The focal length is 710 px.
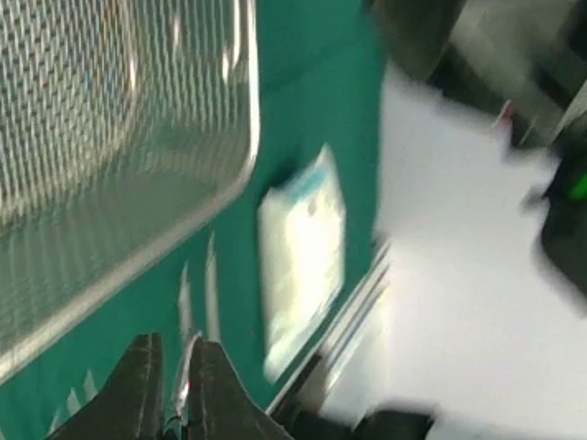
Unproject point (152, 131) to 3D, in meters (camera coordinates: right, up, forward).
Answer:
(-0.080, 0.050, 0.397)

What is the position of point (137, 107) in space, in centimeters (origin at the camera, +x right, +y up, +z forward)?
(-8.6, 6.1, 38.4)

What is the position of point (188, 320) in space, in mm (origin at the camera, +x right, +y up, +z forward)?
(-74, -70, 488)

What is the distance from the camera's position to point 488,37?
0.300 metres

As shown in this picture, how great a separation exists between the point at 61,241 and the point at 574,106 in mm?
235

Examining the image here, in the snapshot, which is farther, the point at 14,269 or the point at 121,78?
the point at 121,78

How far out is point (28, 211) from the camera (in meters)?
0.322

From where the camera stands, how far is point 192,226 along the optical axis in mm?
340

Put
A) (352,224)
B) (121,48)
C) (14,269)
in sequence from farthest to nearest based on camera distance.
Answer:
(352,224) → (121,48) → (14,269)

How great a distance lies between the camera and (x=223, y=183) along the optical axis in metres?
0.374

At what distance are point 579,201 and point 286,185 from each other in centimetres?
21.7

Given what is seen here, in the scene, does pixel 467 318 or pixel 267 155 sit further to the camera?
pixel 467 318

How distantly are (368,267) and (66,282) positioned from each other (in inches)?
24.00

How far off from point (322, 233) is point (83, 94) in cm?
29.5

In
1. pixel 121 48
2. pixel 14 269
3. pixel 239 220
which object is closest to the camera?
pixel 14 269

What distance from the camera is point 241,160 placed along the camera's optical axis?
1.250ft

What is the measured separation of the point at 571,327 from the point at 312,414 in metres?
0.361

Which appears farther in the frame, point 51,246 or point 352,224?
point 352,224

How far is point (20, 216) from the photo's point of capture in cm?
31.8

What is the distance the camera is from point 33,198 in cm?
32.4

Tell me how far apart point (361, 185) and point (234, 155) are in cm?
41.9

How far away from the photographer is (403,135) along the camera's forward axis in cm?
83.8

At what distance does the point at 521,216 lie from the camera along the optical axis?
2.753ft
